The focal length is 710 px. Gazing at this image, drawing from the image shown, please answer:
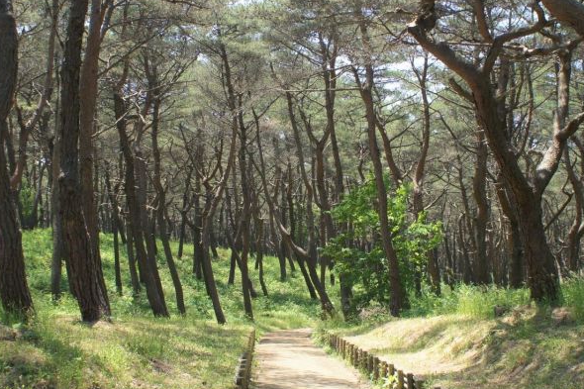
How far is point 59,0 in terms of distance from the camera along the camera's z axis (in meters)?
17.7

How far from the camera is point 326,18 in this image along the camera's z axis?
44.3 feet

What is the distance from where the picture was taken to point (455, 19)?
48.5ft

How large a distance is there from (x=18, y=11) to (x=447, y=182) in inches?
770

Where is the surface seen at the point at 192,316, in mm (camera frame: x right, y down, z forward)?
(-2953, 3621, 21413)

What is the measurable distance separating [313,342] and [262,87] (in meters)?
7.41

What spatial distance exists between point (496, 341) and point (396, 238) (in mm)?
9422

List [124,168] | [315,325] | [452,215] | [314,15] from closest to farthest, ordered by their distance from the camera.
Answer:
[314,15] < [315,325] < [124,168] < [452,215]

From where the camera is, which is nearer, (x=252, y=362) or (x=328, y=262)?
(x=252, y=362)

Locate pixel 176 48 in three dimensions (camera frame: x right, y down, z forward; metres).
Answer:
(-2.96, -3.77, 18.27)

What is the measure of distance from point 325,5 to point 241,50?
579cm

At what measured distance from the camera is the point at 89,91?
37.3 feet

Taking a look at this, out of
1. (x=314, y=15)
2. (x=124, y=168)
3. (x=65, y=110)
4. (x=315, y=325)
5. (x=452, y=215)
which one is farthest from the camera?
(x=452, y=215)

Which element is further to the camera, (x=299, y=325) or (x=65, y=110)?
(x=299, y=325)

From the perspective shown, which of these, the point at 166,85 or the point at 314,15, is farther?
the point at 166,85

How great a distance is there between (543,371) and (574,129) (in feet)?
12.9

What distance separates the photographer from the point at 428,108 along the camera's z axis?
20045mm

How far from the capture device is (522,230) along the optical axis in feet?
31.3

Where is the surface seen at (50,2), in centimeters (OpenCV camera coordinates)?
(-575, -459, 1711)

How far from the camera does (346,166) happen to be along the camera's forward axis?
110 feet

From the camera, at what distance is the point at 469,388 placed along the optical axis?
751 centimetres

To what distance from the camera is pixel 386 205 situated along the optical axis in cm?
1733

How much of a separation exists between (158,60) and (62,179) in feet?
33.5
